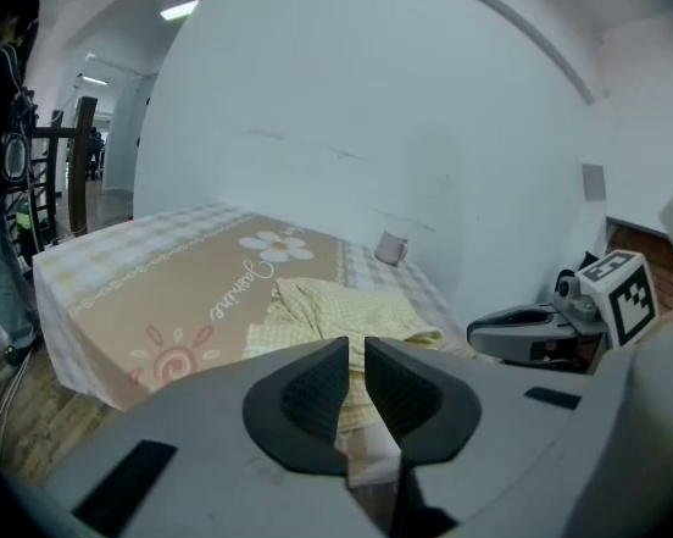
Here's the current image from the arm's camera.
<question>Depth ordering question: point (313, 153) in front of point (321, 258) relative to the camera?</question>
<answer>no</answer>
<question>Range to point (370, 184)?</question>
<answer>57.9 centimetres</answer>
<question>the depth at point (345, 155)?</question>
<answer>54.4 centimetres</answer>
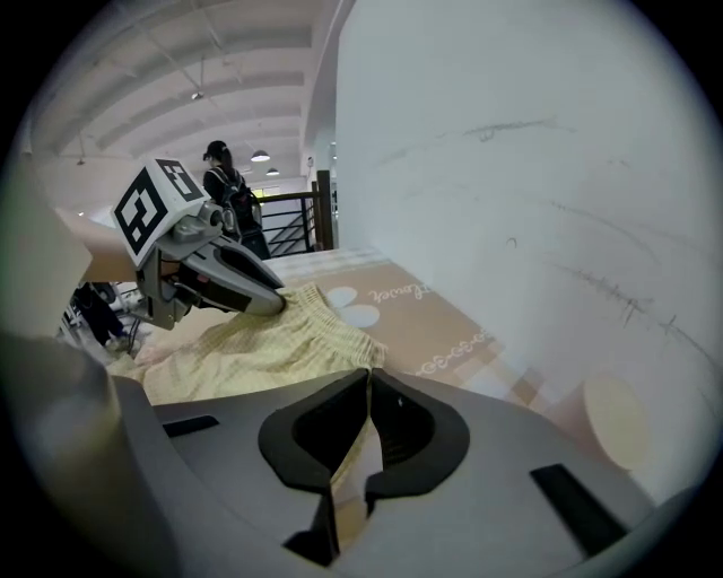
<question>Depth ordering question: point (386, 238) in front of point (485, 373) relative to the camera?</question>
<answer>no</answer>
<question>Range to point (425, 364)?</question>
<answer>19.0 centimetres</answer>
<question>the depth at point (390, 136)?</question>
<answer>36.3 centimetres</answer>
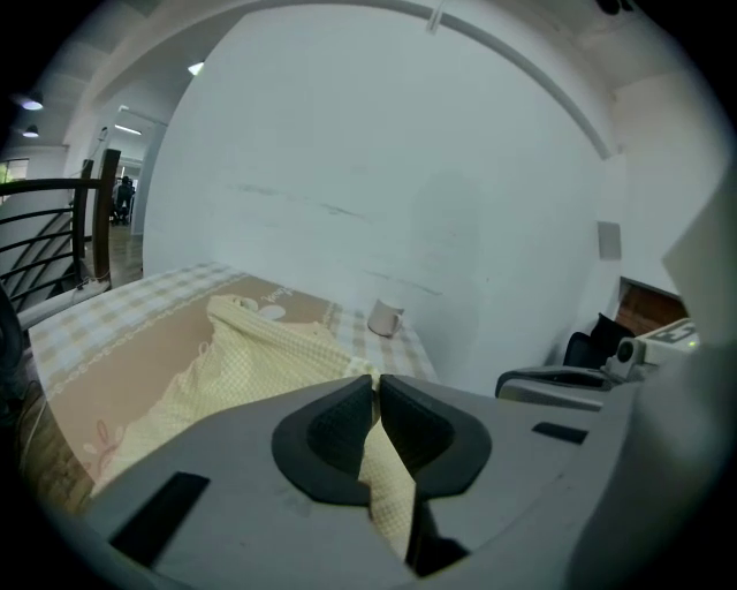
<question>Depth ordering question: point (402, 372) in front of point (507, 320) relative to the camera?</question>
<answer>yes</answer>
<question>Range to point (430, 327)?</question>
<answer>61.4 centimetres</answer>
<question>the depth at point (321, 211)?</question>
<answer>48.7 centimetres</answer>
